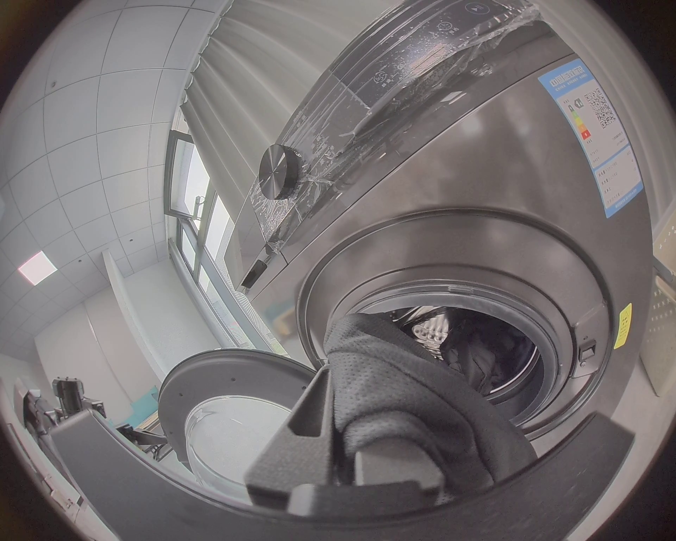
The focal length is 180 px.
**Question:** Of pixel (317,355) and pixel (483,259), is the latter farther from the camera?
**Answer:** no

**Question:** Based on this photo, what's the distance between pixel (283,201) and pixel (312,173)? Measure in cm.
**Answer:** 5.2cm

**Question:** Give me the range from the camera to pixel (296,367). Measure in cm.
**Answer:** 30.6cm

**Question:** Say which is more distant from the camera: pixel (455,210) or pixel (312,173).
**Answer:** pixel (312,173)

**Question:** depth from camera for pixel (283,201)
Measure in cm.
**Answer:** 19.0cm

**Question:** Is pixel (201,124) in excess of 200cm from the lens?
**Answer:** no

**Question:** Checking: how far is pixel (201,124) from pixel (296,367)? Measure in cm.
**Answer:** 179.4cm

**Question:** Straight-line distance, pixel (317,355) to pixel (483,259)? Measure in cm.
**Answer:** 31.5cm

